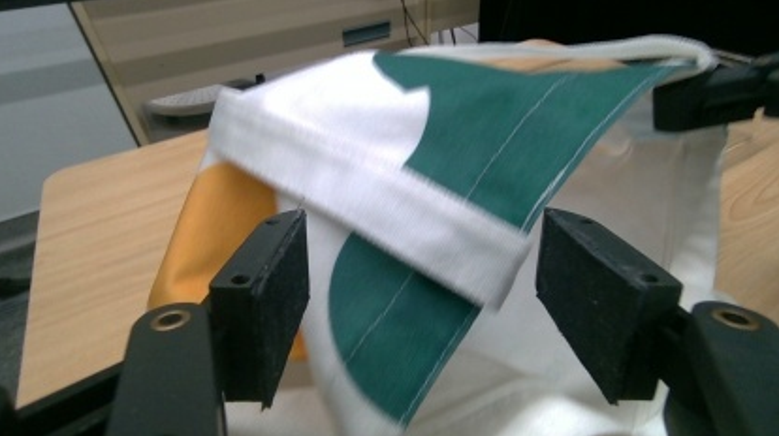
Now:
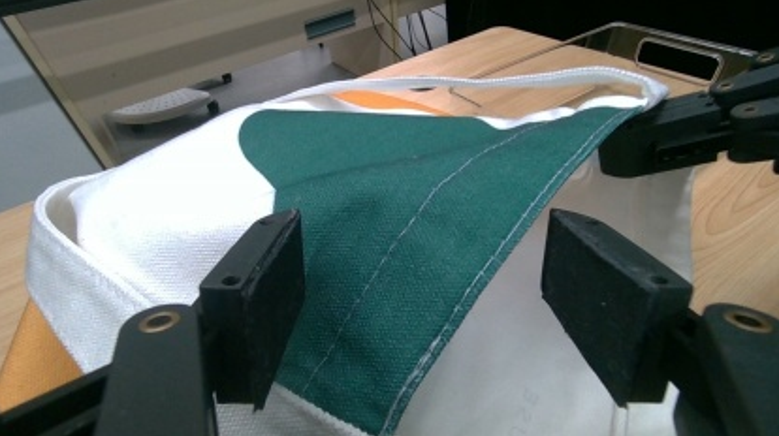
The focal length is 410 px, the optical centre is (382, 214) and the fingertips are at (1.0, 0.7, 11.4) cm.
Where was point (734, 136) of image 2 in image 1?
[769, 97]
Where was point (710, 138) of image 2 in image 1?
[749, 98]
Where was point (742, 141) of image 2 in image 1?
[775, 100]
